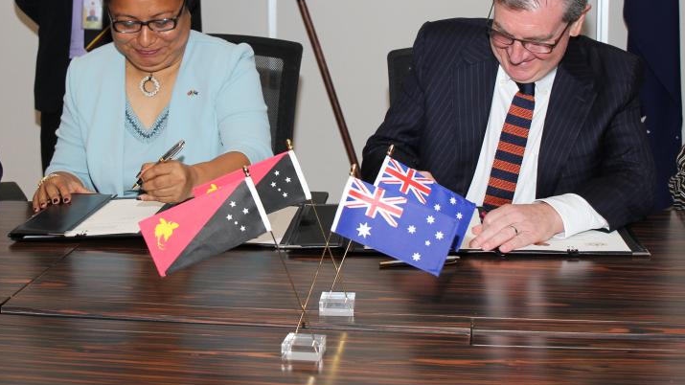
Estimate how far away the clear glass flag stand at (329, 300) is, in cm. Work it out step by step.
Edge pixels: (344, 194), (285, 362)
True size ≈ 30.4 cm
Size in pixels = √((344 − 285)² + (362 − 194)²) = 178 px
Focal length ≈ 1050 px
Depth = focal length × true size / size in pixels = 1050 × 30.4 / 178 = 179.3 cm
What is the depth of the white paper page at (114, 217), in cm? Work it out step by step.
Edge pixels: (65, 234), (164, 205)
True size ≈ 25.4 cm
Size in pixels = √((164 − 65)² + (234 − 205)²) = 103 px
Depth = focal length × true size / size in pixels = 1050 × 25.4 / 103 = 258.9 cm
